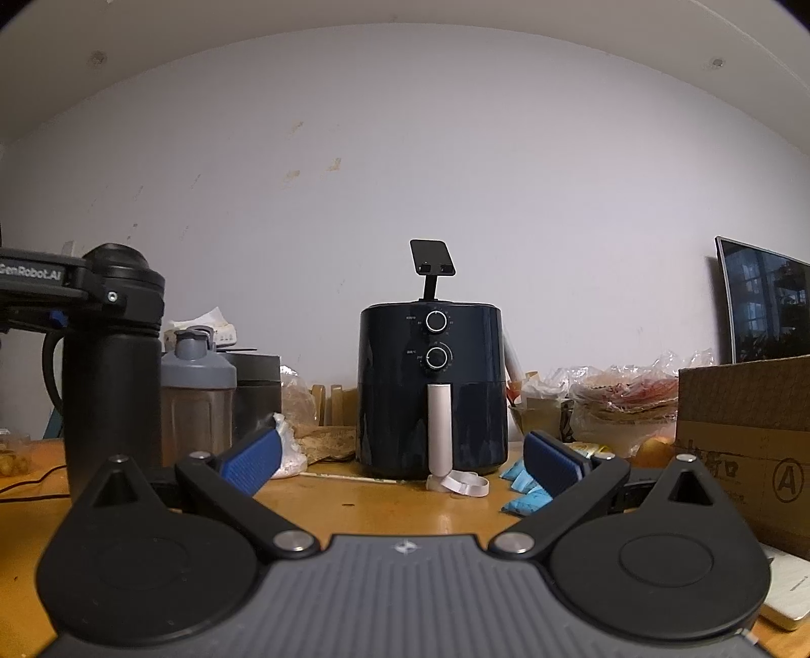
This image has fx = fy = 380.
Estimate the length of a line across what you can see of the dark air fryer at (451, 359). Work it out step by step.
Actual size ≈ 24.5 cm
Edges: (358, 359), (503, 359)
Apparent size = 503 - 358 = 145 px
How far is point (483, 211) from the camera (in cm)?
107.4
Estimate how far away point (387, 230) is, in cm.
106.6
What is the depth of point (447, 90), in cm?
112.2
